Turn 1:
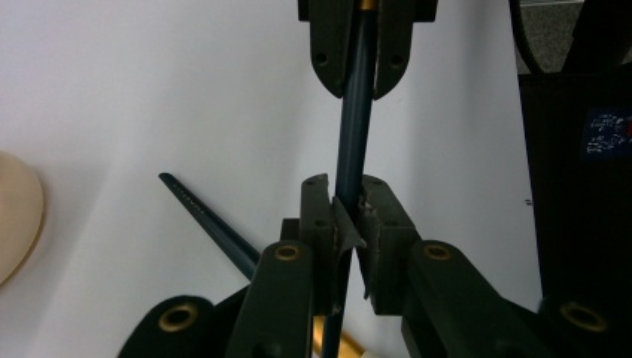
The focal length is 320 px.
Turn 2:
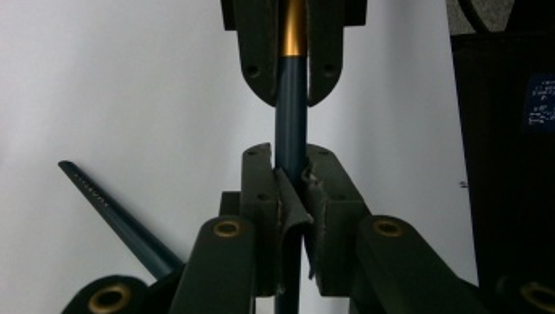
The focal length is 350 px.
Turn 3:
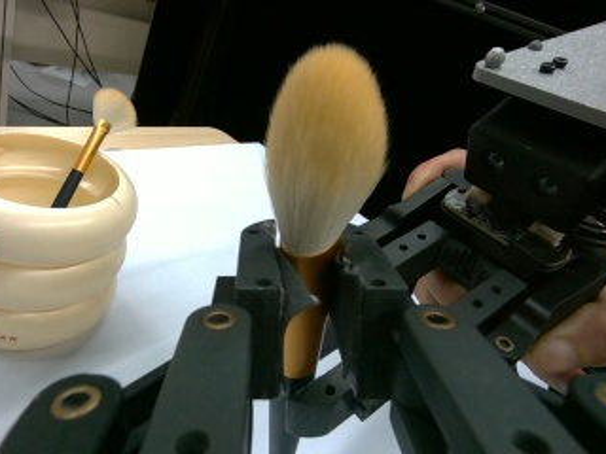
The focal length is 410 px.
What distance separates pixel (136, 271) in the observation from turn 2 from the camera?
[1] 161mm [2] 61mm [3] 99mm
[1] 161mm
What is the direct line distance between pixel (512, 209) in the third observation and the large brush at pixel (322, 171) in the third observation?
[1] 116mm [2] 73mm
[1] 116mm
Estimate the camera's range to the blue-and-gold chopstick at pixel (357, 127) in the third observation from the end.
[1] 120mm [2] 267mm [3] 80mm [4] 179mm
[3] 80mm
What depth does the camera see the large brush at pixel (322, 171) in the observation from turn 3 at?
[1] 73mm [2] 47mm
[1] 73mm
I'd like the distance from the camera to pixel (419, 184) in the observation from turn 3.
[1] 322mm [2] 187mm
[2] 187mm
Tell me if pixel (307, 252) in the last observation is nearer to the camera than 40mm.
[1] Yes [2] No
[2] No
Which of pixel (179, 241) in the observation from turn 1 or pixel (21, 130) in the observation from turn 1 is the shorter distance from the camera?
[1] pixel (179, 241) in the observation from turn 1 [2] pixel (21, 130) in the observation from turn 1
[1] pixel (179, 241) in the observation from turn 1
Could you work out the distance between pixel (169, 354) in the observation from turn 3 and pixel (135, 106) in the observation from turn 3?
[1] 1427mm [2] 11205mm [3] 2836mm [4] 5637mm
[1] 1427mm
